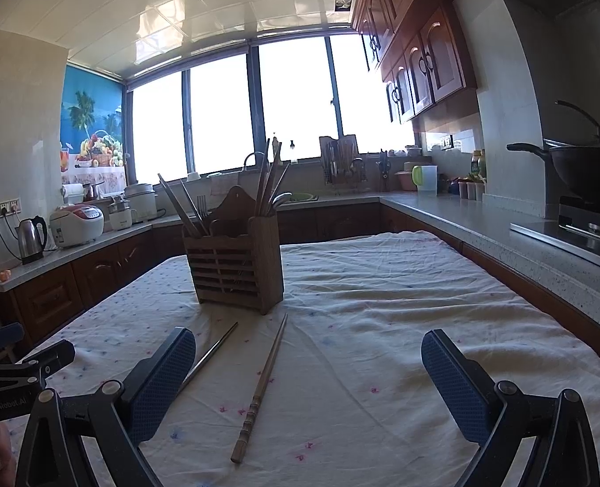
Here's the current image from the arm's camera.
Q: The spot at pixel column 200, row 394 and the spot at pixel column 487, row 240: distance? (Unit: centimeters) A rough figure will do.
A: 52 cm
Q: Next: the spot at pixel column 487, row 240 or the spot at pixel column 200, row 457, which is closer to the camera?
A: The spot at pixel column 200, row 457
Q: How far apart are the spot at pixel column 200, row 457 and the spot at pixel column 268, row 415 in real space, point to point? (Unit: centimeters) A rough figure will do.
A: 7 cm
Q: Based on this photo, what's the distance between the spot at pixel column 273, row 101 and the spot at pixel column 422, row 462? (Unit: centimeters) A rough figure will do.
A: 239 cm
Q: distance camera the spot at pixel column 273, row 101
(Unit: centimeters) A rough figure will do.
A: 208 cm
Q: What's the camera's distance to the spot at pixel column 422, row 462? (Unit: centimeters) A rough figure will do.
A: 12 cm
Q: please estimate depth for the spot at pixel column 468, row 430
(Unit: centimeters) A rough figure will do.
A: 6 cm
